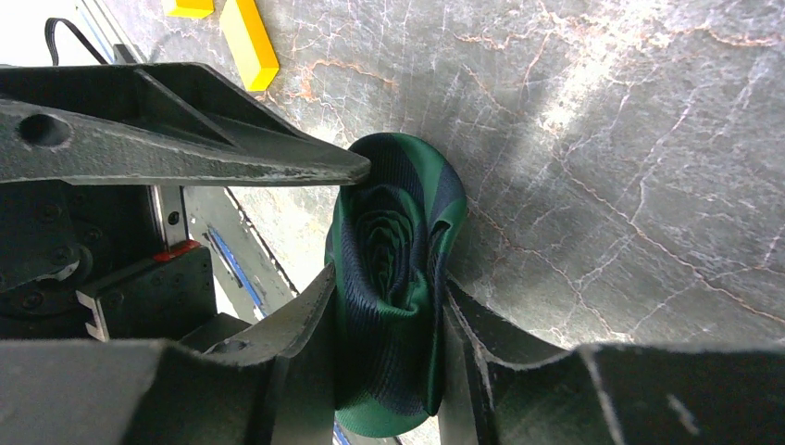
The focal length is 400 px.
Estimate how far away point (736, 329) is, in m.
0.106
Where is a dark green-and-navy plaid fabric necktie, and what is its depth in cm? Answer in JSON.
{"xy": [399, 215], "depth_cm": 13.7}
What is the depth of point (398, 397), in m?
0.110
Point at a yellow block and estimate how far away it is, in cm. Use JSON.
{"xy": [243, 31], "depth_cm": 23.0}
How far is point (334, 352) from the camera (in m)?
0.116
